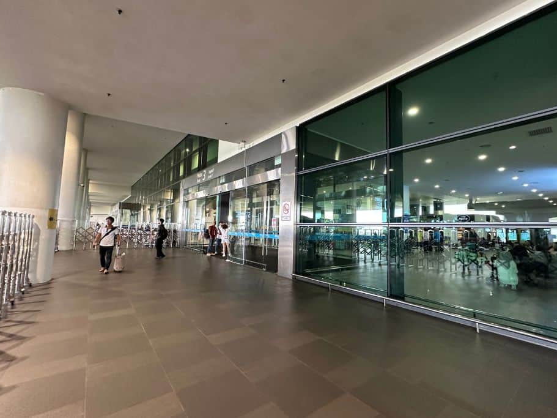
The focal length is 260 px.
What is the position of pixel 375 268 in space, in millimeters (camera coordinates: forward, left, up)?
(5304, -2007, -1240)

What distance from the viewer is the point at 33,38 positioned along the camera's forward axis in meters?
4.07

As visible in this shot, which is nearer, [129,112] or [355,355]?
[355,355]

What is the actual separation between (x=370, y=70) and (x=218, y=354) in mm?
5062

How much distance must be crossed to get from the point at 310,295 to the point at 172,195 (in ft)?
46.3

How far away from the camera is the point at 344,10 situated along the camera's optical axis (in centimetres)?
339

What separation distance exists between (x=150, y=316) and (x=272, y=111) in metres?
5.23

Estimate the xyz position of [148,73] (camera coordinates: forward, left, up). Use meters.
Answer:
(4.95, 2.40, 2.51)

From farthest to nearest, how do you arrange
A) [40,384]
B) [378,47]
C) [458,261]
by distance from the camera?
[458,261]
[378,47]
[40,384]

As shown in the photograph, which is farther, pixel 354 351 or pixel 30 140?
pixel 30 140

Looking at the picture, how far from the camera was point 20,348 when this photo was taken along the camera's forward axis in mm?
2746

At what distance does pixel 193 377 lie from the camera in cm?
224

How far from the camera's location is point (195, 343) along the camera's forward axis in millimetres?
2879

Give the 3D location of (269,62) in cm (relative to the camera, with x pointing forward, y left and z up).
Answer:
(454, 14, 255)

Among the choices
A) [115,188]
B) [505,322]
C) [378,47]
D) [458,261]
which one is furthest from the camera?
[115,188]

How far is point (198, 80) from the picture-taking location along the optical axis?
5183 millimetres

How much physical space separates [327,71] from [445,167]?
2873mm

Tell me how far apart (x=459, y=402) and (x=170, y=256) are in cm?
1093

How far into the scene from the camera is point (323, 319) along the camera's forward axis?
3.73 metres

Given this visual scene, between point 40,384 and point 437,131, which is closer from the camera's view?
point 40,384

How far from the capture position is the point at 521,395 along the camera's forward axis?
6.60ft

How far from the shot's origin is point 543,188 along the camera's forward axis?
10.9ft

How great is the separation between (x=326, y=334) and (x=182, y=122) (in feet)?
21.5
